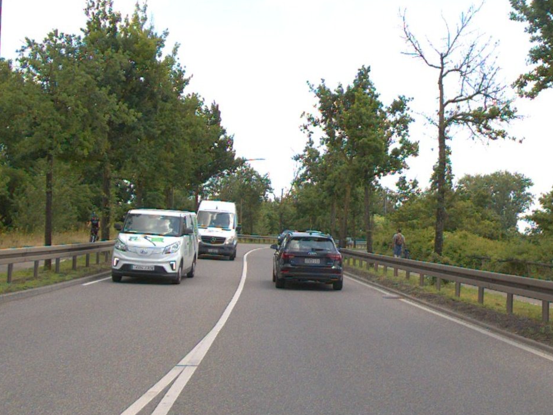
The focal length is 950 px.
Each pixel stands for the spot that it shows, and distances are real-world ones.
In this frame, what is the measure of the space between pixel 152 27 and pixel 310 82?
14.5m

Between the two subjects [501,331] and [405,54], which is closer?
[501,331]

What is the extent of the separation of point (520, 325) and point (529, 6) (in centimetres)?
469

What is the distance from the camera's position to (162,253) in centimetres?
2526

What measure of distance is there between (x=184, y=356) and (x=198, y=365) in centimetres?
64

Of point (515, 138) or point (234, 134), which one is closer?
point (515, 138)

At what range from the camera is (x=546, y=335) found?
43.8 feet

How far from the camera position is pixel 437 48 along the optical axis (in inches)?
1074

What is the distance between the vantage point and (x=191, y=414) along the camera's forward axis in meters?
7.81

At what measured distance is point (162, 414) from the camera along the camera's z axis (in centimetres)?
783

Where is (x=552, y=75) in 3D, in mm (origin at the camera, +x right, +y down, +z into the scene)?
(4971, -2258, 16893)

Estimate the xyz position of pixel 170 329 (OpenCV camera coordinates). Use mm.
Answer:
(-1559, 1715, 14178)

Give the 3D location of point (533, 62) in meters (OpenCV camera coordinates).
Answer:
(4.07, -2.19, 14.89)

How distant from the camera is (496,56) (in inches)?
1047

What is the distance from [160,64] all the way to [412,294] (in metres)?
18.9

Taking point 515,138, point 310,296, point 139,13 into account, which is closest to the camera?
point 310,296

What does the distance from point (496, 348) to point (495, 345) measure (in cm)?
37

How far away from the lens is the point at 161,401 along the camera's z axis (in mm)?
8289

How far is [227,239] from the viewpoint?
43.6 m

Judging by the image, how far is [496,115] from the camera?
25.7 m

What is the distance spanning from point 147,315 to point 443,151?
43.2ft

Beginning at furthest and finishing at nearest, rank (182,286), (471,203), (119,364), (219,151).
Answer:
(219,151), (471,203), (182,286), (119,364)

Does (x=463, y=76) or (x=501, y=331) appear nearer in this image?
(x=501, y=331)
